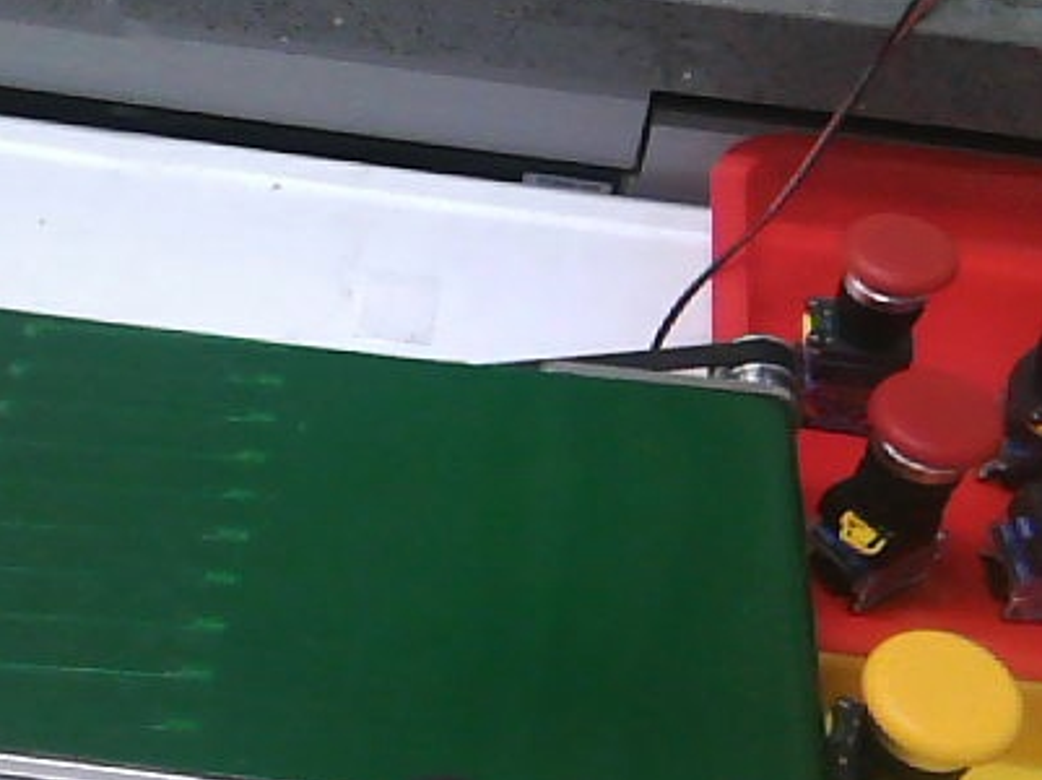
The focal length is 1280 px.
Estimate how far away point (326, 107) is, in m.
0.558
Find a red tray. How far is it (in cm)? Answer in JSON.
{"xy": [1025, 222], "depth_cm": 53.1}
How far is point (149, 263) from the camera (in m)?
0.520
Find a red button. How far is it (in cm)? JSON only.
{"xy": [934, 417], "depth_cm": 37.2}
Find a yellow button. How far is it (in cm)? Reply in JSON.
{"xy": [944, 703], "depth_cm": 31.4}
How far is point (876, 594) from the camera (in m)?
0.413
